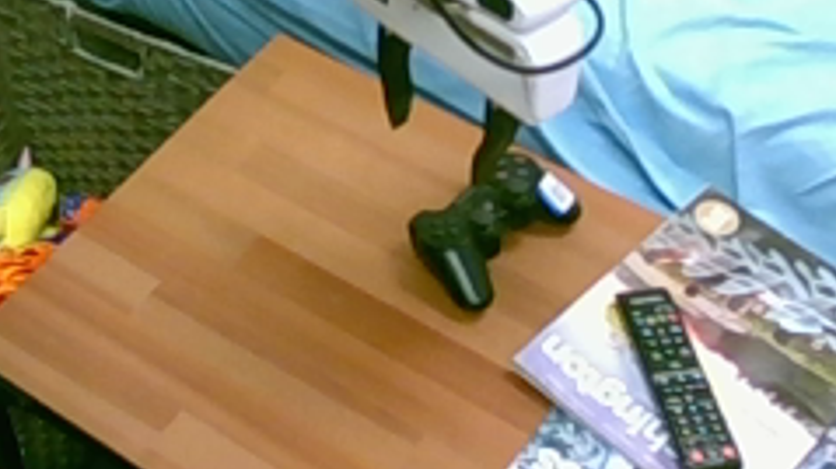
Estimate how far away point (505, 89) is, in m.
0.929
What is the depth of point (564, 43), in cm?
89.1
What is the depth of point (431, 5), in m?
0.959
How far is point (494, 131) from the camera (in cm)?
96.9
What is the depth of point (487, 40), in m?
0.926
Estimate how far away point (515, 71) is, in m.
0.913
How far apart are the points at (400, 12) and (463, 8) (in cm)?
6.9
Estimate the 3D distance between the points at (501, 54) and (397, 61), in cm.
12.6
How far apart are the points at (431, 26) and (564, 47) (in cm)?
10.8
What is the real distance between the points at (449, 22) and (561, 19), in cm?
8.6
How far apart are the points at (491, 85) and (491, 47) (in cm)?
3.0
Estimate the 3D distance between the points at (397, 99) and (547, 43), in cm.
18.8
